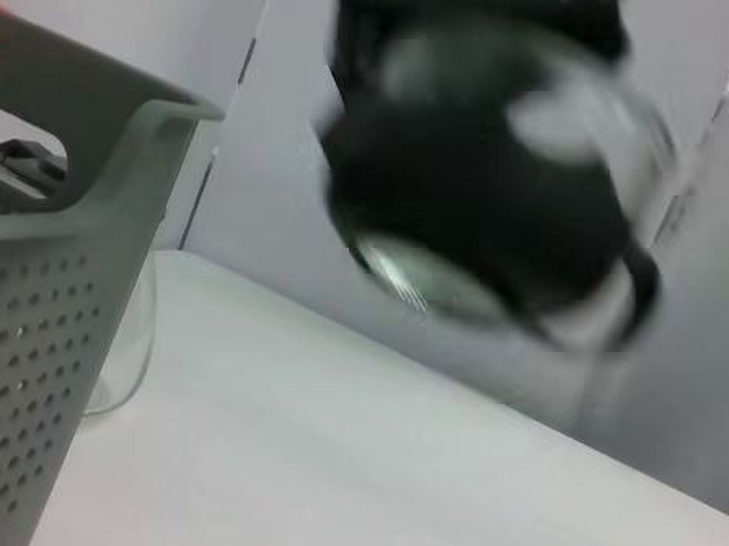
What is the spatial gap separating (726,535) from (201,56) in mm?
552

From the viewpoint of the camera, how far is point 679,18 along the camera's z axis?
82.3cm

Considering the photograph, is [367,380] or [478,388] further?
[478,388]

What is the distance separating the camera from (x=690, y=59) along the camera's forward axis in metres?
0.828

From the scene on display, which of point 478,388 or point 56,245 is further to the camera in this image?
point 478,388

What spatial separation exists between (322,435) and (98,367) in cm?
29.2

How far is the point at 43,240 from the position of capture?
10.28 inches

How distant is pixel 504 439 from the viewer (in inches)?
30.22

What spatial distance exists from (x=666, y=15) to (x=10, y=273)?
685 mm

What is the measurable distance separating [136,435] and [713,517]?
47.8 cm

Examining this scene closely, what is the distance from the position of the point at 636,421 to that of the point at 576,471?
0.186 meters

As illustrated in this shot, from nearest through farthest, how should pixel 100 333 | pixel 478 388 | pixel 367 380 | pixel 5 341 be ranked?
pixel 5 341 → pixel 100 333 → pixel 367 380 → pixel 478 388

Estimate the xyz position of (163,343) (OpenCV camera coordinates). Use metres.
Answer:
(-0.137, 0.048, 0.673)

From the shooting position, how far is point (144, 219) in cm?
32.5

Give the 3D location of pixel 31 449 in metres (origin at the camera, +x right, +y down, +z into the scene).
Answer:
(-0.110, 0.058, 0.325)

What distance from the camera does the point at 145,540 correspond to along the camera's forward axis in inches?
16.92

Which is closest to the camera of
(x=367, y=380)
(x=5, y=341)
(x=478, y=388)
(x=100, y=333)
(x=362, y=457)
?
(x=5, y=341)

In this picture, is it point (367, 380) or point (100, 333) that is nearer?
point (100, 333)

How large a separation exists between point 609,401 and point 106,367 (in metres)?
0.516

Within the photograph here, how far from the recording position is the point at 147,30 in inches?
28.82

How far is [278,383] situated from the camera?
2.241 ft

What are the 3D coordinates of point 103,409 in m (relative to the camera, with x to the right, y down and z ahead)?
(-0.140, 0.074, 0.529)

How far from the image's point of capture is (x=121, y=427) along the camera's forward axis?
524 millimetres
